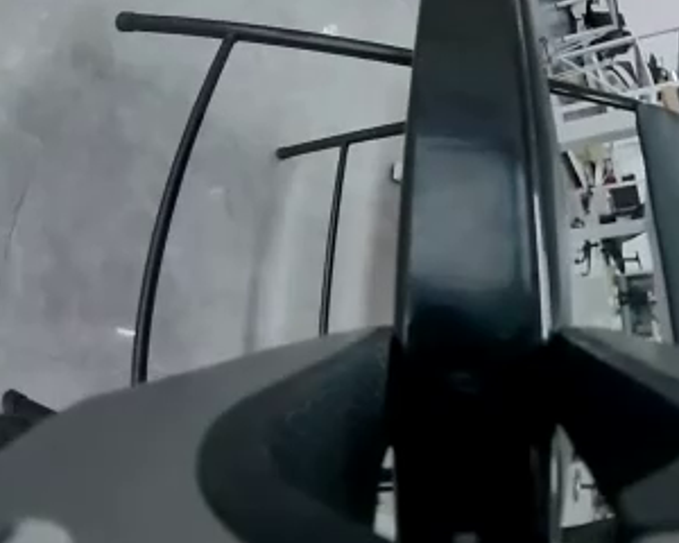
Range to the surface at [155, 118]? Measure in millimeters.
I'd say 531 mm.
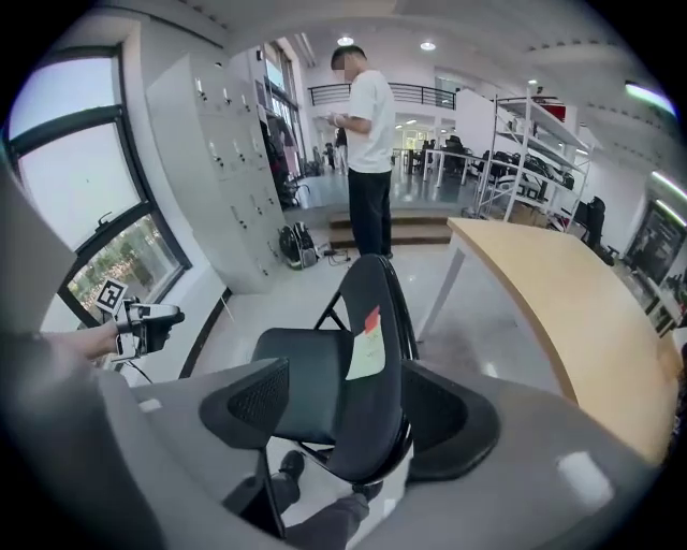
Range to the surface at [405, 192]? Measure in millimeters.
I'd say 2514 mm.
